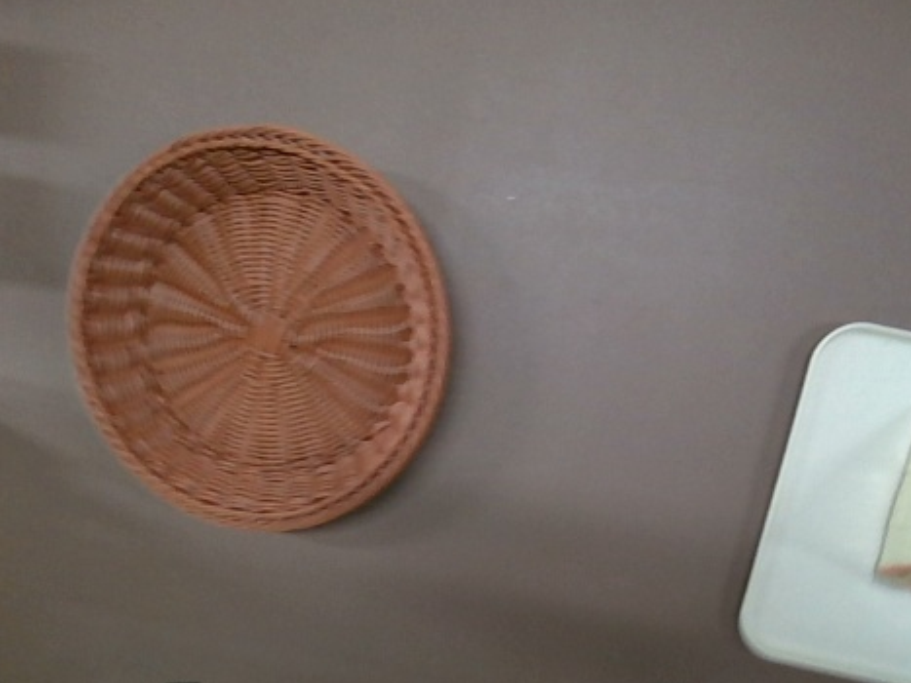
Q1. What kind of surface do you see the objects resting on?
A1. They are resting on a plain, flat, greyish-brown surface.

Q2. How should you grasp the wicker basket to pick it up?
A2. Grip its woven rim gently.

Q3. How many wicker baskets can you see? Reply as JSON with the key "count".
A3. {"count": 1}

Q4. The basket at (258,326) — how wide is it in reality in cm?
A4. I'd put it at 29.4 centimeters.

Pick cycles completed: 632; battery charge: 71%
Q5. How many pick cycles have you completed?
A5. I have completed 632 pick cycles.

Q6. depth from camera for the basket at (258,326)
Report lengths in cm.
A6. The camera is 59.4 centimeters from the basket at (258,326).

